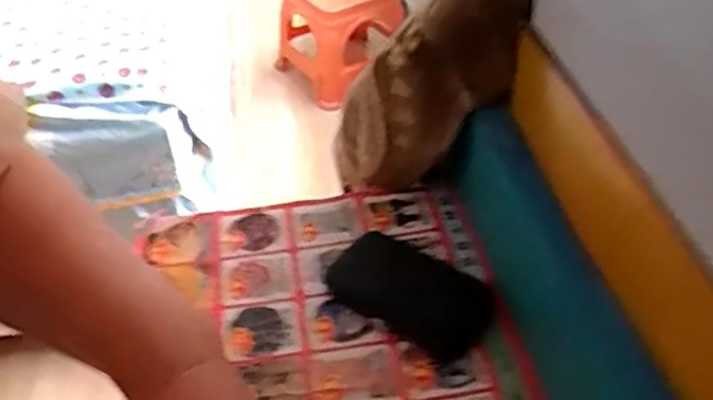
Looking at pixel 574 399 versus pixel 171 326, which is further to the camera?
pixel 574 399

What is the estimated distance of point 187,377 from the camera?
0.287m

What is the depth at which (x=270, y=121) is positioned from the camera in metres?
2.096

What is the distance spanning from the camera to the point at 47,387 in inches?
50.79

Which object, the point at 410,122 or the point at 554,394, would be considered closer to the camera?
the point at 554,394

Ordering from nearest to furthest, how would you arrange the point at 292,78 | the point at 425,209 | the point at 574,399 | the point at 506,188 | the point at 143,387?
the point at 143,387, the point at 574,399, the point at 506,188, the point at 425,209, the point at 292,78

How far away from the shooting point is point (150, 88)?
109.7 cm

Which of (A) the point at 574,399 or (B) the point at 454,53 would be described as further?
(B) the point at 454,53

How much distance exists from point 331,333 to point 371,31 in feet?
5.677

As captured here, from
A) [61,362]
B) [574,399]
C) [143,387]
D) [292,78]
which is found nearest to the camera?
[143,387]

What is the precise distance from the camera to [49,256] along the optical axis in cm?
31.4

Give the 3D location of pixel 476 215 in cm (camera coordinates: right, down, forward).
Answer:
(8.6, 1.1, 51.7)

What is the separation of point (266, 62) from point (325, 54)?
23.8 cm

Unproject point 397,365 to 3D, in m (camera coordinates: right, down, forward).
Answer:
(0.025, 0.103, 0.448)

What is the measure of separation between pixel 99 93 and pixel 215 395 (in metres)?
0.877

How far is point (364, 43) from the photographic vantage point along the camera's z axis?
2.242 m

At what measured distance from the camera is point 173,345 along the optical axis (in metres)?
0.291

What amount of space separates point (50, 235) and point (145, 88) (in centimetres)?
81.7

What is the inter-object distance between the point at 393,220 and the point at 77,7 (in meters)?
0.973

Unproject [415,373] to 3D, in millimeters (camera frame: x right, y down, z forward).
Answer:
(36, 107, 442)

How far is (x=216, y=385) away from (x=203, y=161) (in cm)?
96.0

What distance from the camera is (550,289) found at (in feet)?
1.470

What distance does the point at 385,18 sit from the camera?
2010 mm
